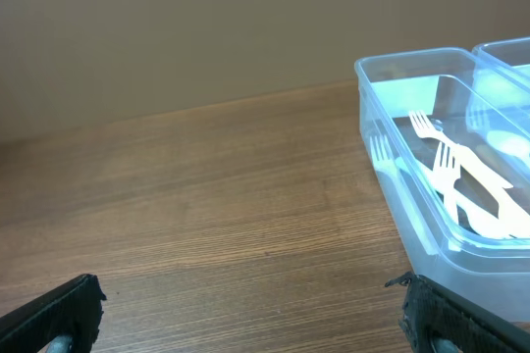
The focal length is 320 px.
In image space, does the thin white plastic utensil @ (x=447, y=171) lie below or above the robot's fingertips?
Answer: Above
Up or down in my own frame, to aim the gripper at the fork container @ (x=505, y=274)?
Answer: Down
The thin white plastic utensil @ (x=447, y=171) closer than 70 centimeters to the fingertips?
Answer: Yep
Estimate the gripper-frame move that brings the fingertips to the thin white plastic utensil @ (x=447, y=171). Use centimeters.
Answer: Right by 21.9 centimeters, down by 8.0 centimeters, forward by 25.6 centimeters
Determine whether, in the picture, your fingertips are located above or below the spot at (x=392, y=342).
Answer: Above
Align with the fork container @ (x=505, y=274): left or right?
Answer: Right
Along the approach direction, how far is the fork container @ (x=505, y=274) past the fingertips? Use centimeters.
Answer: 6.7 centimeters
